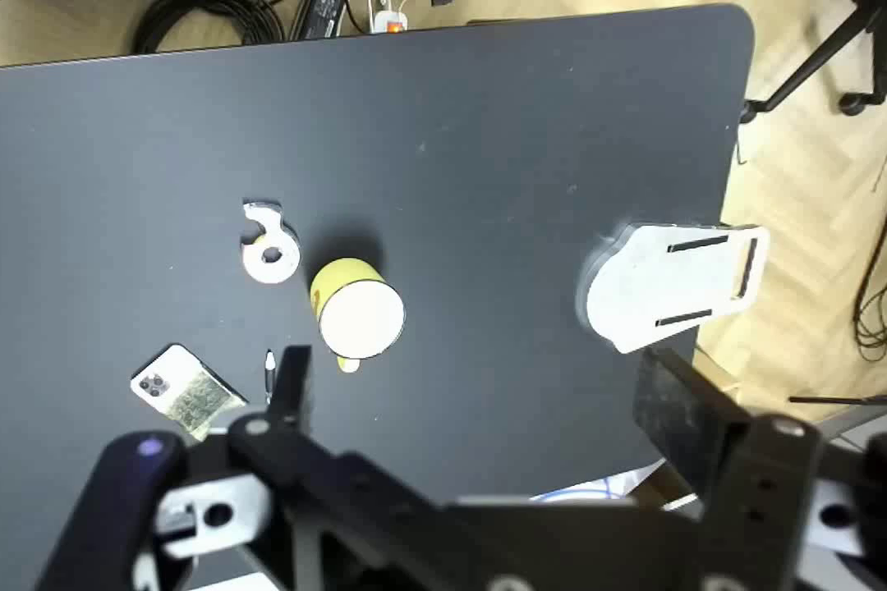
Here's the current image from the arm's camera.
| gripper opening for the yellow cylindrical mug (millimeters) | 87 |
